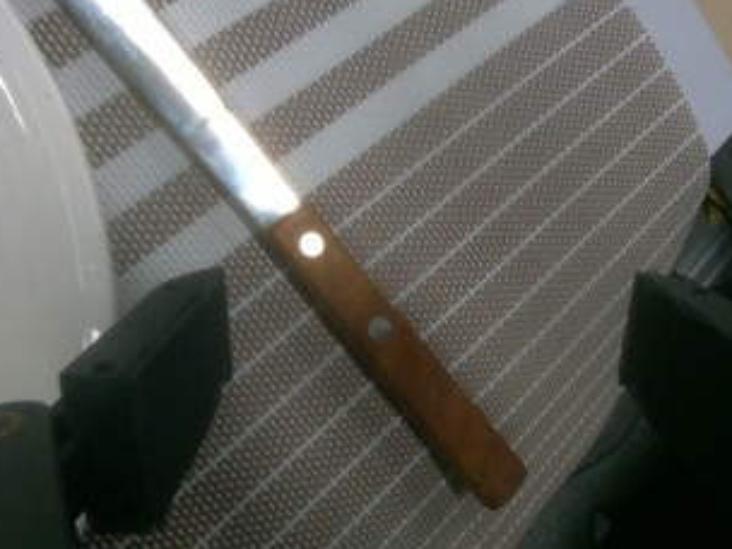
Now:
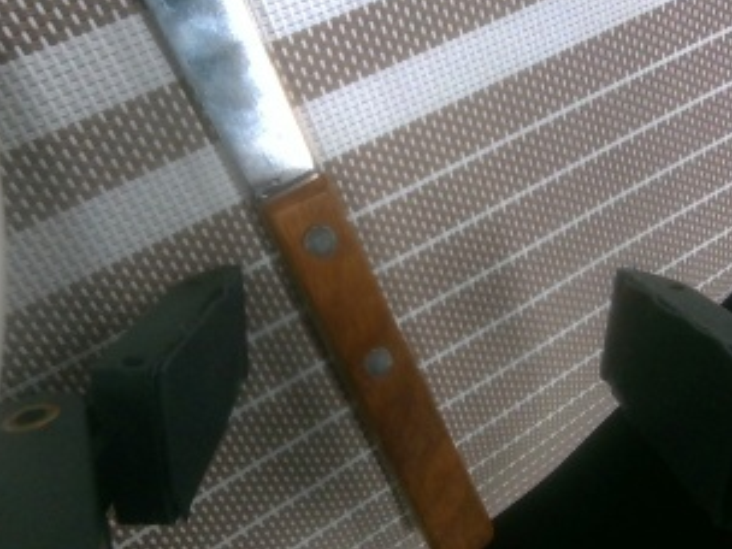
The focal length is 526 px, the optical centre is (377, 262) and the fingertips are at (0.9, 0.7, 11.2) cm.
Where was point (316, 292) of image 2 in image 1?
[320, 287]
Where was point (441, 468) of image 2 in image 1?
[459, 412]
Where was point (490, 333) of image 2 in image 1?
[470, 300]
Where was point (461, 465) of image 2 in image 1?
[477, 414]
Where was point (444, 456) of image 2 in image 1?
[458, 401]
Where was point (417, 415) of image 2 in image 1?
[424, 369]
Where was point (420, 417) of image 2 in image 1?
[427, 371]
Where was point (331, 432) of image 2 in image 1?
[363, 405]
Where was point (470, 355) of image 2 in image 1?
[460, 321]
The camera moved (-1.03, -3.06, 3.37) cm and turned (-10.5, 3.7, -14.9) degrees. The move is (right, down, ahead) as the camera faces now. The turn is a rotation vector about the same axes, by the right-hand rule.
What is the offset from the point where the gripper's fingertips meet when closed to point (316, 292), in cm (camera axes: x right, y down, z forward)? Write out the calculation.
In image 1: (320, 287)
Lens distortion: small
Corrected for the turn = (320, 287) rotated by (10.5, -3.7, 14.9) degrees = (293, 171)
Parallax in y = 171 - 292 = -121 px
Pixels from centre = 171 - 262 = -91 px
Depth = (focal length · move down - pixels from centre · move ahead) / parallax = (526 · (-3.06) - (-91) · 3.37) / (-121) = (-1609.56 - (-306.67)) / (-121) = -1302.89 / (-121) = 10.8 cm
Right of the camera = (x - centre x) · depth / focal length = (316 - 377) · 10.8 / 526 = -1.3 cm
Down from the camera = (y - centre y) · depth / focal length = (292 - 262) · 10.8 / 526 = 0.6 cm
Offset = (right, down, depth) - fingertips = (-1.3, 0.6, 10.8) - (0.9, 0.7, 11.2) = (-2.2, -0.1, -0.4) cm
Between the fingers? maybe
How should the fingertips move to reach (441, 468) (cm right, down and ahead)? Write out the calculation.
In image 1: (459, 412)
Lens distortion: small
Corrected for the turn = (459, 412) rotated by (10.5, -3.7, 14.9) degrees = (395, 323)
Parallax in y = 323 - 468 = -145 px
Pixels from centre = 323 - 262 = 61 px
Depth = (focal length · move down - pixels from centre · move ahead) / parallax = (526 · (-3.06) - 61 · 3.37) / (-145) = (-1609.56 - 205.57) / (-145) = -1815.13 / (-145) = 12.5 cm
Right of the camera = (x - centre x) · depth / focal length = (441 - 377) · 12.5 / 526 = 1.5 cm
Down from the camera = (y - centre y) · depth / focal length = (468 - 262) · 12.5 / 526 = 4.9 cm
Offset = (right, down, depth) - fingertips = (1.5, 4.9, 12.5) - (0.9, 0.7, 11.2) = (0.6, 4.2, 1.3) cm
Between the fingers? no
